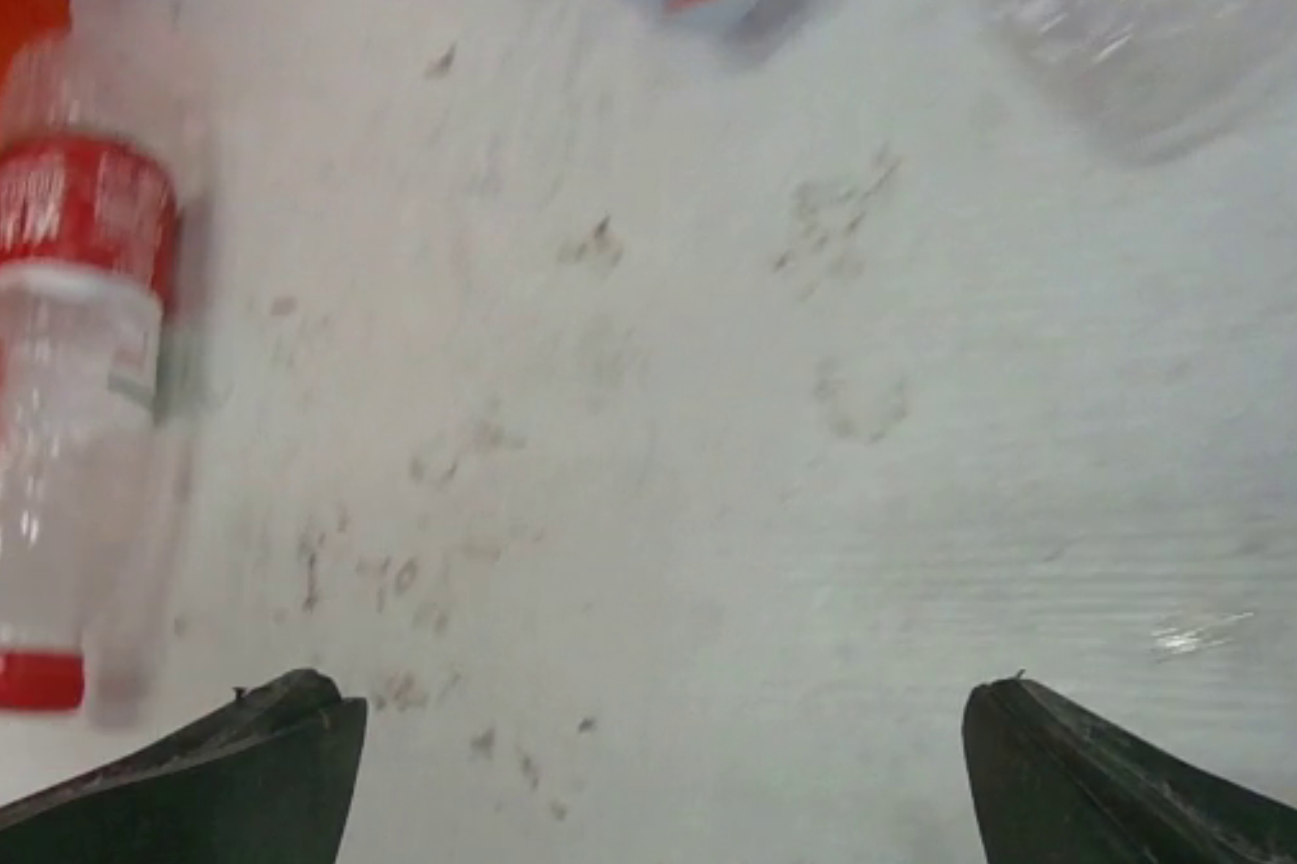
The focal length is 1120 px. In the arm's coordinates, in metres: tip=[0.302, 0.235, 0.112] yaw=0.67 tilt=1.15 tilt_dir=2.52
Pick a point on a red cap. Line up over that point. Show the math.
Red cap: at (21, 678)
Where the gripper would land: (919, 729)
Gap right in the image ≈ -0.270 m
Gap up in the image ≈ 0.020 m
Image right, in the arm's axes = (cos(yaw), sin(yaw)) = (cos(0.67), sin(0.67)) = (0.784, 0.621)
Image up, in the arm's axes = (-sin(yaw), cos(yaw)) = (-0.621, 0.784)
Move = gap right × image right + gap up × image up = -0.270 × (0.784, 0.621) + 0.020 × (-0.621, 0.784) = (-0.224, -0.152) m
Target = tip + move = (0.302, 0.235) + (-0.224, -0.152) = (0.078, 0.083) m
Distance to move = √((-0.224)² + (-0.152)²) = 0.271 m
Lined up already (within 0.02 m)? 0.271 ≥ 0.02, so no
